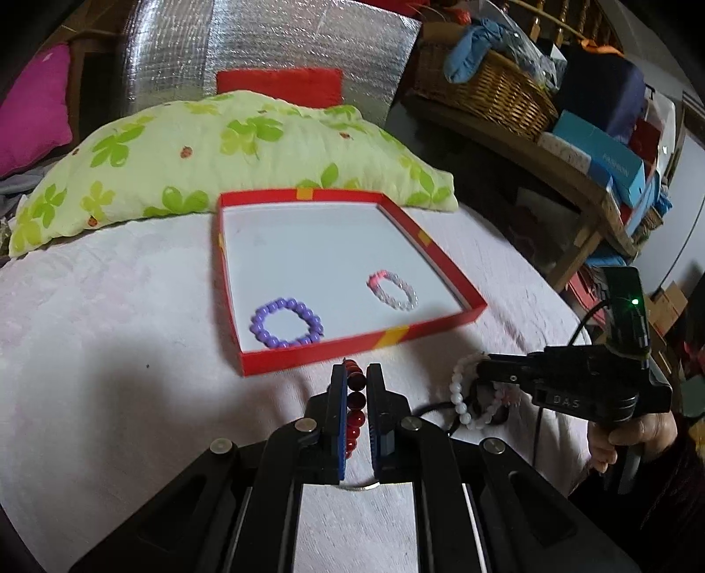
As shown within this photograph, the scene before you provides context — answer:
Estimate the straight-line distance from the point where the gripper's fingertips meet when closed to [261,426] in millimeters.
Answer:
91

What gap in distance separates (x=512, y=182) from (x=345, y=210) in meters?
0.758

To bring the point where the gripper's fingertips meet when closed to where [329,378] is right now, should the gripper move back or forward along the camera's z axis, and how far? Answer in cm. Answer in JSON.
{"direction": "forward", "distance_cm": 7.8}

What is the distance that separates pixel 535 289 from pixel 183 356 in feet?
1.815

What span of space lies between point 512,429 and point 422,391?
0.349ft

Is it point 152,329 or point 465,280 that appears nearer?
point 152,329

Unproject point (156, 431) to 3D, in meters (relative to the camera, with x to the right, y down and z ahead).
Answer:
(-0.140, 0.091, 0.138)

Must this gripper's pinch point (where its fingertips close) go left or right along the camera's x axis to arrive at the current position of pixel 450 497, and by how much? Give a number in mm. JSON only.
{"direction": "right", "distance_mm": 21}

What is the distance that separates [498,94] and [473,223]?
0.398 metres

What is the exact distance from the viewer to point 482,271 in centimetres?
40.9

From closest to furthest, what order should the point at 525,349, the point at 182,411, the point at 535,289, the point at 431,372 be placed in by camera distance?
1. the point at 182,411
2. the point at 431,372
3. the point at 525,349
4. the point at 535,289

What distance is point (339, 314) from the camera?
0.830 feet

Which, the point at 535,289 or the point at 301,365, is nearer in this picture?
the point at 301,365

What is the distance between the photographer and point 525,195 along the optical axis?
745 mm

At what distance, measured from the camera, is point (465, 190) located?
973mm

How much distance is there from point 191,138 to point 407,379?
417 millimetres

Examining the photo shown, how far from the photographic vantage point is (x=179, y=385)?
6.65 inches

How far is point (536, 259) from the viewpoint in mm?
742

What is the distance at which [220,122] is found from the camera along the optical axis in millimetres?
315

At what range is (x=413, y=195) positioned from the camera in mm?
477

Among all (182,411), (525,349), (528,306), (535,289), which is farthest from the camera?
(535,289)

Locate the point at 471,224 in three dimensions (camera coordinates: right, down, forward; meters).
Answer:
(0.273, -0.180, 0.562)

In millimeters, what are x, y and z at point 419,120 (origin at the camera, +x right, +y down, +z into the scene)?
(271, -738, 895)

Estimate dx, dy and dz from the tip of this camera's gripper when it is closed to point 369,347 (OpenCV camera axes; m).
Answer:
(0.015, 0.004, 0.099)

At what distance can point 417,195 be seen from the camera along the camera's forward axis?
0.478 meters

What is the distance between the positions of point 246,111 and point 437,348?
1.636 feet

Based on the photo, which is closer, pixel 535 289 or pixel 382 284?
pixel 382 284
